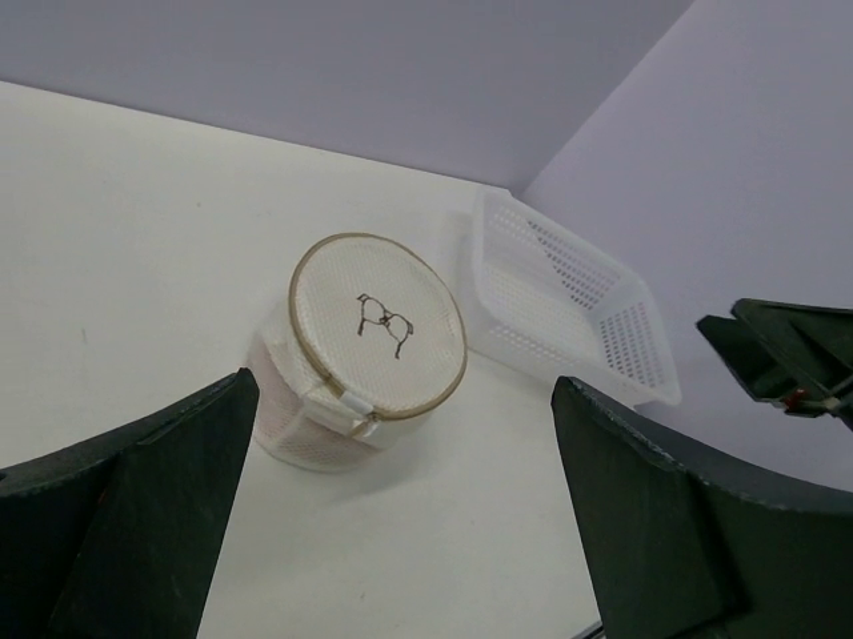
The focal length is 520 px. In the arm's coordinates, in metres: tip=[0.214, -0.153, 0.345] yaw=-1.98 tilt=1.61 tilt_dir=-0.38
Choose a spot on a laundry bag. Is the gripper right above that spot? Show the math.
Laundry bag: at (367, 353)
Going straight down, the gripper lands at: (161, 616)
Error right in the picture: about 0.065 m
Error up in the picture: about 0.161 m
Picture right, in the arm's axes = (cos(yaw), sin(yaw)) = (cos(-1.98), sin(-1.98)) = (-0.398, -0.917)
Picture up, in the arm's axes = (-sin(yaw), cos(yaw)) = (0.917, -0.398)
Move = error right * picture right + error up * picture up = 0.065 * (-0.398, -0.917) + 0.161 * (0.917, -0.398) = (0.122, -0.124) m
Target = tip + move = (0.214, -0.153) + (0.122, -0.124) = (0.336, -0.277) m
Distance to move = sqrt(0.122^2 + (-0.124)^2) = 0.174 m
Lined up (within 0.02 m)? 0.174 >= 0.02, so no
